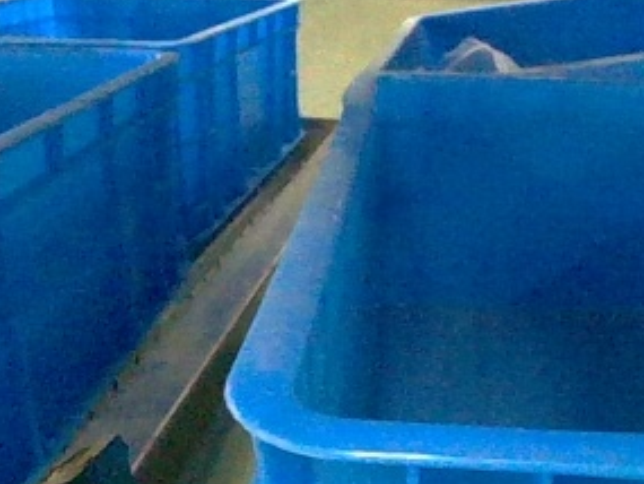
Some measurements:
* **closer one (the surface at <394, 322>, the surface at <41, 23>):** The surface at <394, 322>.
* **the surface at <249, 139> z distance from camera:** 91.9 centimetres.
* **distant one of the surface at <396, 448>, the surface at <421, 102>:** The surface at <421, 102>.
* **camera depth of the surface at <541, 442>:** 18.3 centimetres.
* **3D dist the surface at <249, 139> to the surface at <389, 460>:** 75.8 centimetres.
